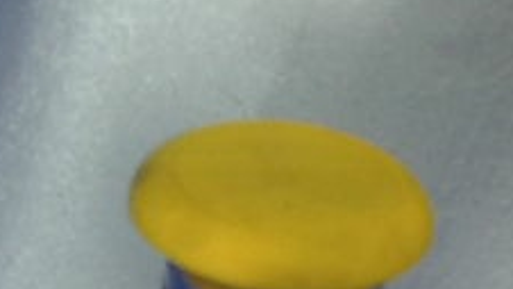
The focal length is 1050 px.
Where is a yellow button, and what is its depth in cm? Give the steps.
Position in the image: (298, 212)
Endpoints: (132, 210), (430, 210)
Size in pixels = 430 - 132 = 298 px
Actual size: about 3.7 cm
Depth = focal length * actual size / size in pixels = 1050 * 3.7 / 298 = 13.0 cm
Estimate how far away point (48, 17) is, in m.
0.195
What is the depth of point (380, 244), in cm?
12.4
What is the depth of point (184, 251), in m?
0.123
